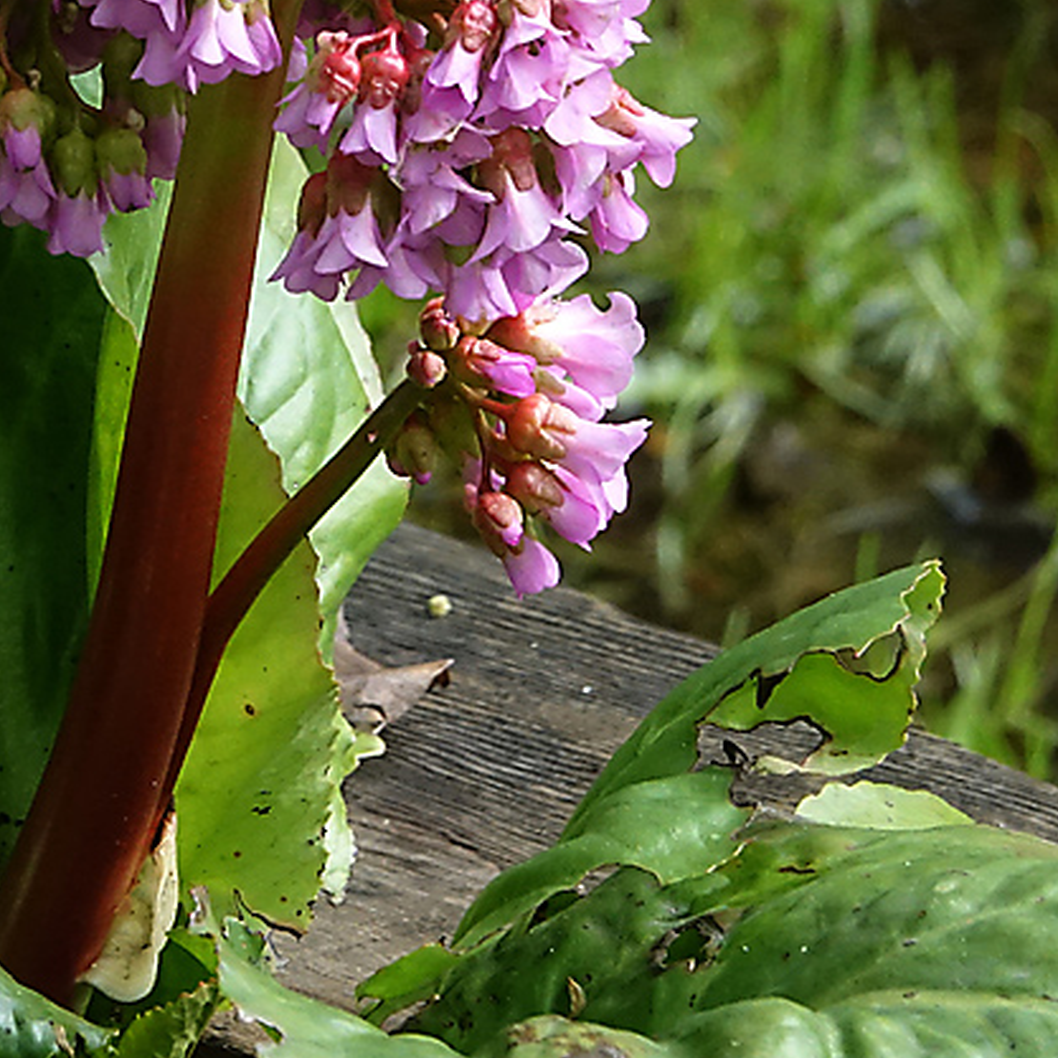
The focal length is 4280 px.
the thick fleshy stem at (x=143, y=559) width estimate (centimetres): 1.8
